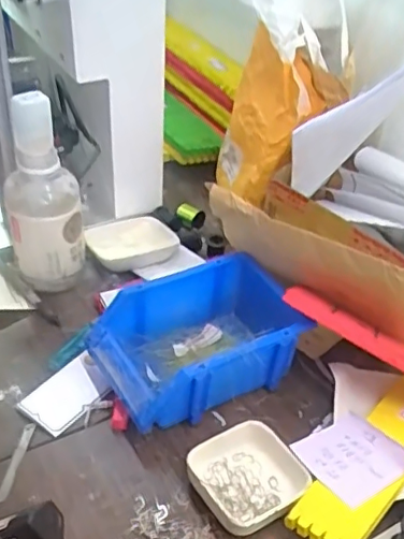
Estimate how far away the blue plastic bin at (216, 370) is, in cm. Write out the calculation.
Edge pixels: (101, 370), (283, 289)
Actual size ≈ 19.0 cm
Size in pixels = √((283 − 101)² + (370 − 289)²) = 199 px
Focal length ≈ 620 px
Depth = focal length × actual size ÷ size in pixels = 620 × 19.0 ÷ 199 = 59.2 cm
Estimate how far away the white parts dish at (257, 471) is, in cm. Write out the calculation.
Edge pixels: (217, 435), (280, 517)
Actual size ≈ 8.6 cm
Size in pixels = √((280 − 217)² + (517 − 435)²) = 103 px
Depth = focal length × actual size ÷ size in pixels = 620 × 8.6 ÷ 103 = 51.8 cm
